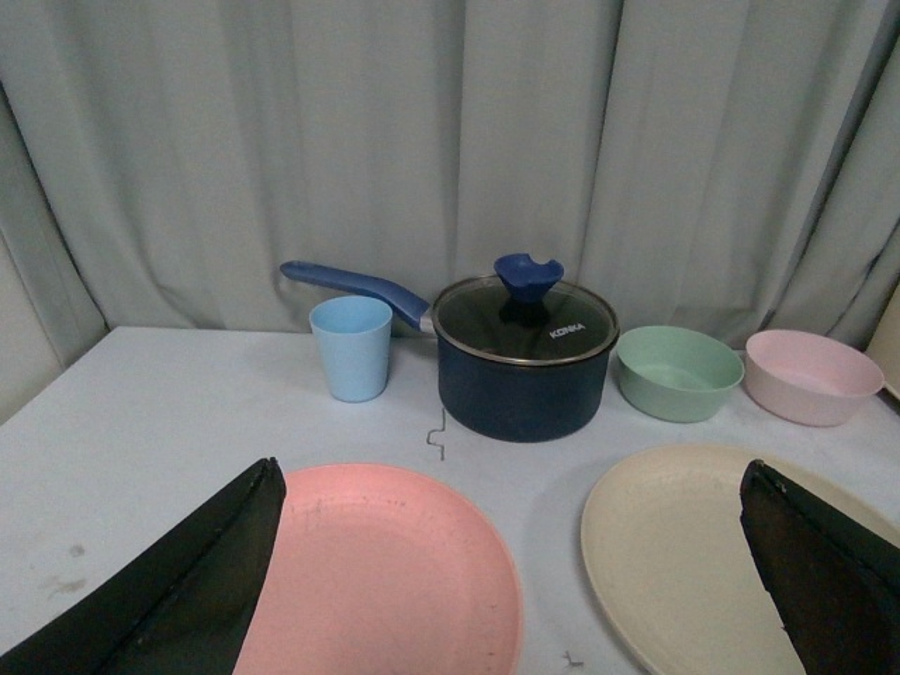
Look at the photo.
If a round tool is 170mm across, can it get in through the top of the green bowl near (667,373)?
No.
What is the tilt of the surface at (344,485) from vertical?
49°.
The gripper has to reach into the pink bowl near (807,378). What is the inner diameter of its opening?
118mm.
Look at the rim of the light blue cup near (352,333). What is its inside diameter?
68mm.
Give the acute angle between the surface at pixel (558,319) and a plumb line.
88°.
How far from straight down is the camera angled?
59°.
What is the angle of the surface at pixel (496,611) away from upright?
56°.
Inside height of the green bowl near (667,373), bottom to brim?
40mm.
